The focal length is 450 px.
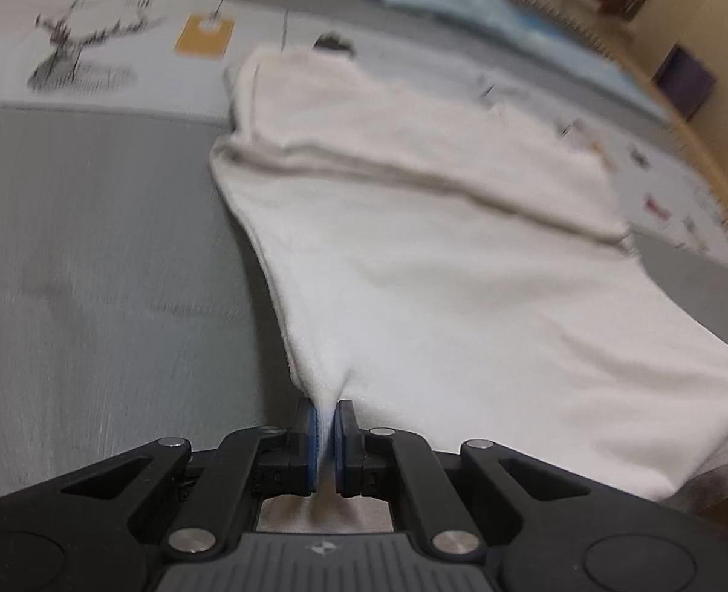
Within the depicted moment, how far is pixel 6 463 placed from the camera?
0.584 ft

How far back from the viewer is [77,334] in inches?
9.23

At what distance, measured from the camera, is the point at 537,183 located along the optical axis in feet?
1.561

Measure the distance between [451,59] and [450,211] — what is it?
390 mm

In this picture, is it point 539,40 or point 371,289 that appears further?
point 539,40

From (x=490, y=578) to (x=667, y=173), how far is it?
3.292 feet

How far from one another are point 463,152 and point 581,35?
125.2cm

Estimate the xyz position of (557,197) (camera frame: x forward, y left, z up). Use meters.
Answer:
(0.476, -0.223, 0.113)

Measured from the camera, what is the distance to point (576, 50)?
38.79 inches

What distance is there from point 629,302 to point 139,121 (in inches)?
20.43

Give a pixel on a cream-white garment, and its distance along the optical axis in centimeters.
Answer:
[459, 271], 35.8 centimeters

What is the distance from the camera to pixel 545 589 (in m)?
0.048

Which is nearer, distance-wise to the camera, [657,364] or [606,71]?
[657,364]

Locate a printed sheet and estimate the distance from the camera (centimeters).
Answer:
(36,47), 36.2 centimeters

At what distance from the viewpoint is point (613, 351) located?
0.354 metres

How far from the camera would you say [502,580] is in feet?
0.172

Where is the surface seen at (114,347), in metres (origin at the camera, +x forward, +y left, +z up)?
(0.241, 0.149, -0.031)

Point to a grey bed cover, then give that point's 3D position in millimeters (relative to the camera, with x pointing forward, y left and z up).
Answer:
(36,289), at (237, 212, 5)

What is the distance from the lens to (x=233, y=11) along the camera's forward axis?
519 millimetres

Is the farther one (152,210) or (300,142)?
(300,142)
